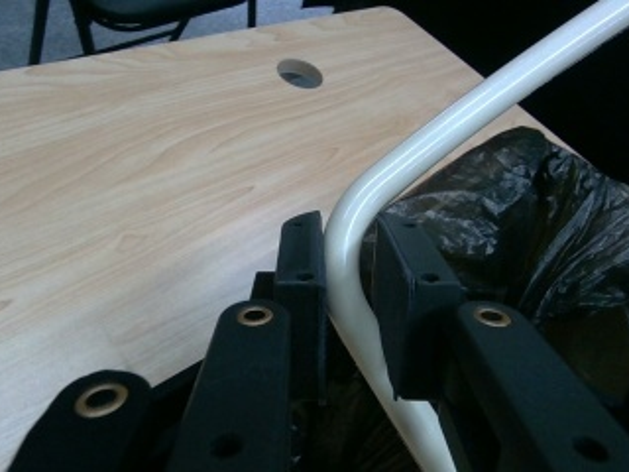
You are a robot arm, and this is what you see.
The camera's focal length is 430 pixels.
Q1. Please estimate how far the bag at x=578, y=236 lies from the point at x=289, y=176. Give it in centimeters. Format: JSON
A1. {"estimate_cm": 21.8}

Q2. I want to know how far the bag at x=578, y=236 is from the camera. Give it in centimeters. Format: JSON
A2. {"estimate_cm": 20.2}

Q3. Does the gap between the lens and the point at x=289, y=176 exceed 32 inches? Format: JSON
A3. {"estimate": false}

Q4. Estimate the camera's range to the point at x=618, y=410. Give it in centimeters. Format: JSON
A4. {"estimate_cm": 6.1}

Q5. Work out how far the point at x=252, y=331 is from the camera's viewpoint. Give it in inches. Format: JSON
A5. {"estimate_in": 2.7}

